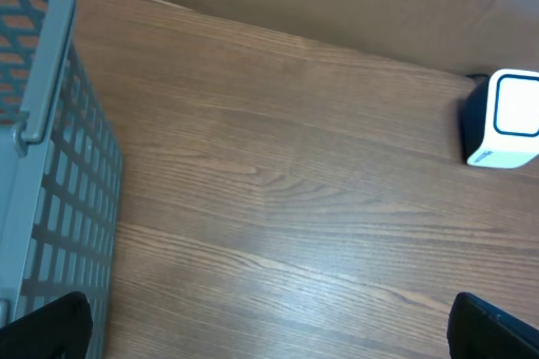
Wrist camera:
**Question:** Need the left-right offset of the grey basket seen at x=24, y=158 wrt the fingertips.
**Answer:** left by 5.8 in

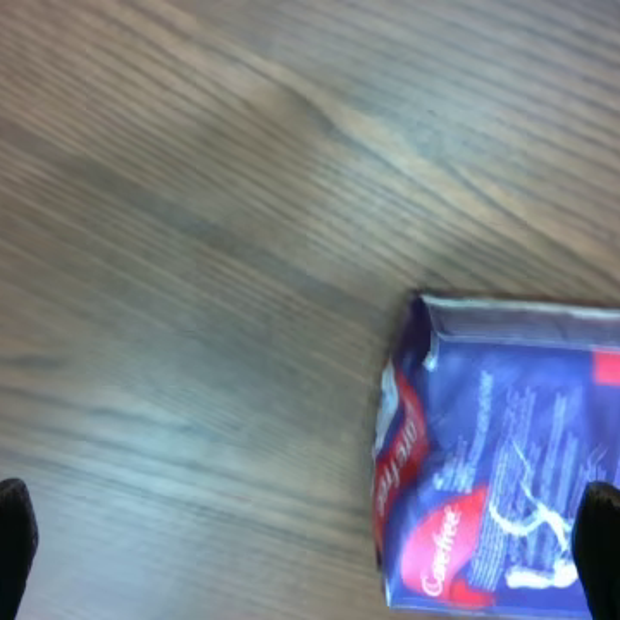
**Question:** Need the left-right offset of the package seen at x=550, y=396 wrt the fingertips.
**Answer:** right by 3.6 in

